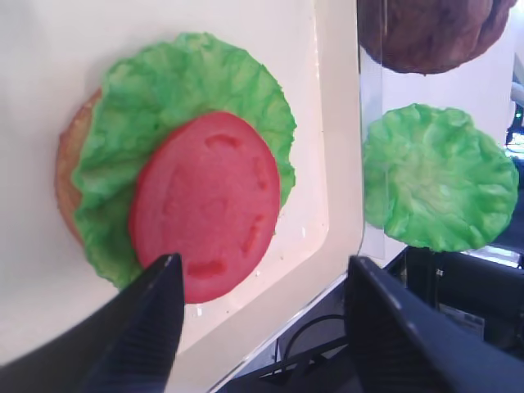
What's the left-right separation from the fingertips to the tomato slice at (205, 205) in centimetres? Use signs: + is right.
-2.5
Distance the end effector must still advance to draw even with the tomato slice at (205, 205) in centimetres?
5.1
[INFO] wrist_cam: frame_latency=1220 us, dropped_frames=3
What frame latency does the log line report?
The log line reports a frame latency of 1220 us.
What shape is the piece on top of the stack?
It is a flat, rounded slice.
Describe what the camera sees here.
Burger pieces that look like toys are stacked on a pale surface, with a tomato slice on top of lettuce and a bun-like piece underneath. Another piece of lettuce and a dark brown rounded piece are off to the right. Dark gripper fingers show at the bottom edge, and there are some dark cables nearby.
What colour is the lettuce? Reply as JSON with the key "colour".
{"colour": "green"}
